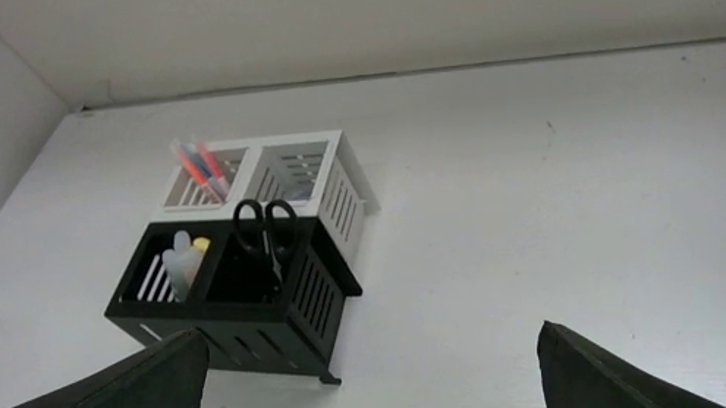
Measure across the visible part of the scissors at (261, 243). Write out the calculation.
Actual size ≈ 5.2 cm
Edge pixels: (238, 243), (295, 243)
Size in pixels = 295 - 238 = 57 px
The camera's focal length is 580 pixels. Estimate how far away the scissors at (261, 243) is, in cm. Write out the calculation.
Depth = focal length * actual size / size in pixels = 580 * 5.2 / 57 = 52.9 cm
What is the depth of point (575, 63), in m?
0.721
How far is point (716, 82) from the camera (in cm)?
64.2
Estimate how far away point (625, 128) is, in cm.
64.0
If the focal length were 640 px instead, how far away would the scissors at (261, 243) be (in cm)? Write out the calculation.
Depth = focal length * actual size / size in pixels = 640 * 5.2 / 57 = 58.4 cm
